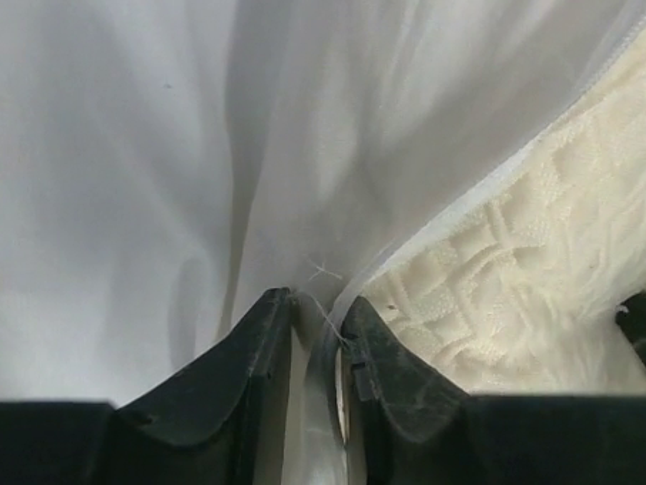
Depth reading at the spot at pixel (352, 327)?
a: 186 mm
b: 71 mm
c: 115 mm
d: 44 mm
c
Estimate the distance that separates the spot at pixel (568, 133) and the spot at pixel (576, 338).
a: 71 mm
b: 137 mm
a
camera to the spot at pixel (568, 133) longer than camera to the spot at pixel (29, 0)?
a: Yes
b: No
a
